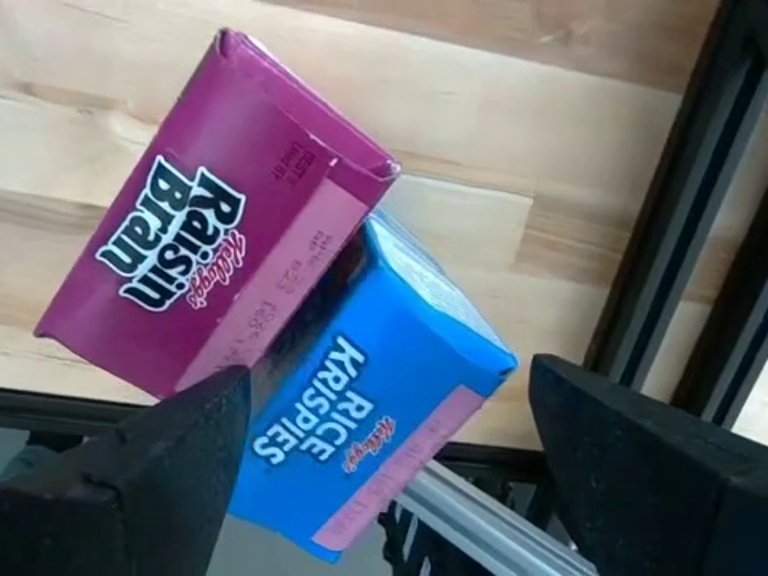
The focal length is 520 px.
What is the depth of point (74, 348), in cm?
10.8
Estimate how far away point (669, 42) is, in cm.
21.2
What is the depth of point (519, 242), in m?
0.238
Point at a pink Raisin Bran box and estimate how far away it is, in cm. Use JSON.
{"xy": [258, 181], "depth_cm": 9.9}
